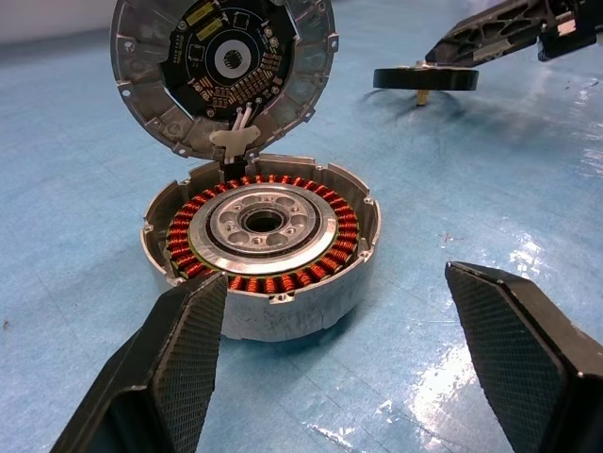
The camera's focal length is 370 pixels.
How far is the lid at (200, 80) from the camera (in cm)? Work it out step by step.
Actual size ≈ 8.6 cm
Edges: (116, 80), (326, 80)
Size in pixels = 326 - 116 = 210 px
Distance from the camera = focal length * actual size / size in pixels = 370 * 8.6 / 210 = 15.2 cm
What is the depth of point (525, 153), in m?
0.25
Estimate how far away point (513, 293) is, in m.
0.08
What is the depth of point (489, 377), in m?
0.09
